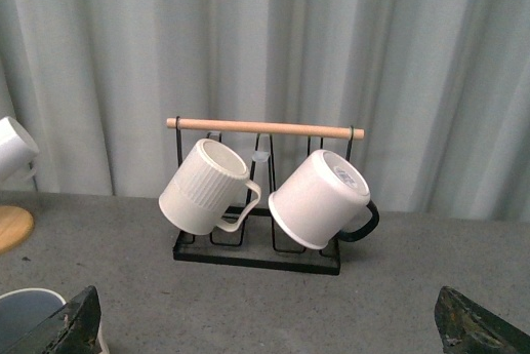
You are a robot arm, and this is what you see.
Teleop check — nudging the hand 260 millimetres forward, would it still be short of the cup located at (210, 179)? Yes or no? yes
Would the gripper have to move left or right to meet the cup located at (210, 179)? left
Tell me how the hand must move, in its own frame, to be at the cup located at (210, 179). 27 millimetres left, 141 millimetres down and 348 millimetres forward
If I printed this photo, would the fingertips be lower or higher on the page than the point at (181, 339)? higher
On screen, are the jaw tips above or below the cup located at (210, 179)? below
